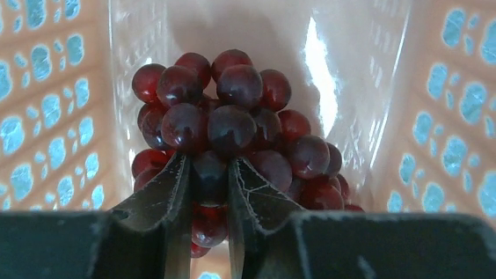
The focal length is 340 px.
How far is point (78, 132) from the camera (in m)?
0.17
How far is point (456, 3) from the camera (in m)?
0.13
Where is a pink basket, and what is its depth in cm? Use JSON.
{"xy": [12, 72], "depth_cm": 12.5}
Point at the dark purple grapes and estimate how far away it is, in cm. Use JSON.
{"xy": [230, 127], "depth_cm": 12.0}
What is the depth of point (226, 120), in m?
0.12
